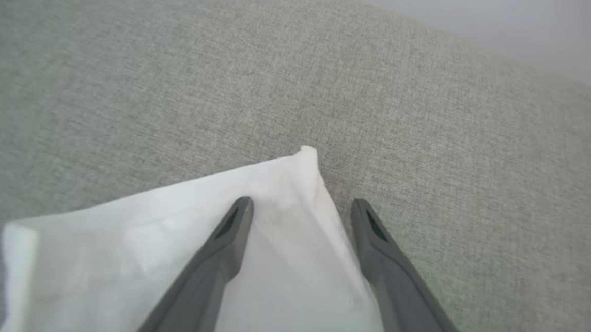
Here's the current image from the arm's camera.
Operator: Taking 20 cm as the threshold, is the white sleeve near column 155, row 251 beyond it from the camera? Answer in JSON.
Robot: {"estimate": false}
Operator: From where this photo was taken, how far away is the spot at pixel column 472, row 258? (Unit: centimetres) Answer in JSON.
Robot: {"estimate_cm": 11.2}
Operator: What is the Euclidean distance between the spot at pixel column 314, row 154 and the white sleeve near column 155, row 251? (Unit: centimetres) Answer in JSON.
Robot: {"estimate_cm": 7.5}
